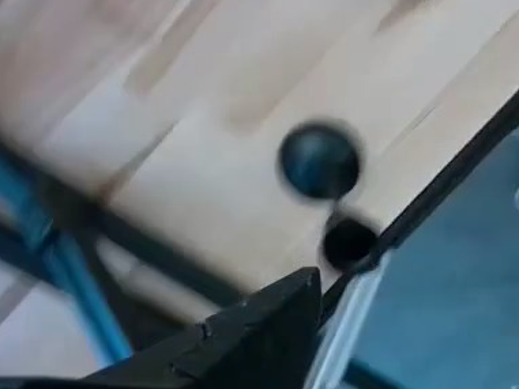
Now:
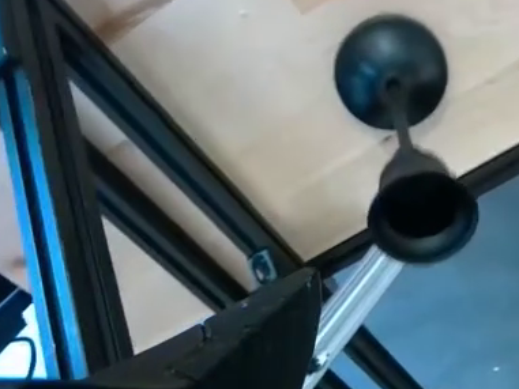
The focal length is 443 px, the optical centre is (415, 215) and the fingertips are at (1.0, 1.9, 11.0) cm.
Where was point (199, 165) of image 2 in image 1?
[194, 270]
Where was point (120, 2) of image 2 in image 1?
[112, 169]
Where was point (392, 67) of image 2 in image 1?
[318, 159]
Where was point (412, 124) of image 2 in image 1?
[343, 193]
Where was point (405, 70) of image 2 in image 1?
[327, 159]
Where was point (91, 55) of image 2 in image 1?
[99, 213]
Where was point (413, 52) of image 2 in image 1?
[329, 145]
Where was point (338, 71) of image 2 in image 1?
[284, 168]
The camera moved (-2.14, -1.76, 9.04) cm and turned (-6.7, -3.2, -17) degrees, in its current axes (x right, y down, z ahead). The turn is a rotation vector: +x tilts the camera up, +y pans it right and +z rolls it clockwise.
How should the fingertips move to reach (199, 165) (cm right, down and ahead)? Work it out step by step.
Same point in image 1: (194, 270)
Lens distortion: small
With the camera's turn undone = (194, 270) rotated by (6.7, 3.2, 17) degrees = (225, 156)
Shift in x = 225 − 199 = 26 px
Pixels from centre = 225 − 415 = -190 px
Depth = (focal length × move right − pixels from centre × move ahead) ÷ shift = (443 × (-2.14) − (-190) × 9.04) ÷ 26 = (-948.02 − (-1717.6)) ÷ 26 = 769.58 ÷ 26 = 29.6 cm
Right of the camera = (x − centre x) × depth ÷ focal length = (199 − 415) × 29.6 ÷ 443 = -14.4 cm
Down from the camera = (y − centre y) × depth ÷ focal length = (165 − 215) × 29.6 ÷ 443 = -3.3 cm
Offset = (right, down, depth) − fingertips = (-14.4, -3.3, 29.6) − (1.0, 1.9, 11.0) = (-15.4, -5.2, 18.6) cm
Between the fingers? no
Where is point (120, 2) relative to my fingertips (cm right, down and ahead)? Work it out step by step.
Same point in image 1: (112, 169)
Lens distortion: small
With the camera's turn undone = (112, 169) rotated by (6.7, 3.2, 17) degrees = (172, 36)
Shift in x = 172 − 120 = 52 px
Pixels from centre = 172 − 415 = -243 px
Depth = (focal length × move right − pixels from centre × move ahead) ÷ shift = (443 × (-2.14) − (-243) × 9.04) ÷ 52 = (-948.02 − (-2196.72)) ÷ 52 = 1248.7 ÷ 52 = 24.0 cm
Right of the camera ≈ -16.2 cm
Down from the camera ≈ -11.8 cm
Offset = (right, down, depth) − fingertips = (-16.2, -11.8, 24.0) − (1.0, 1.9, 11.0) = (-17.2, -13.7, 13.0) cm
Between the fingers? no
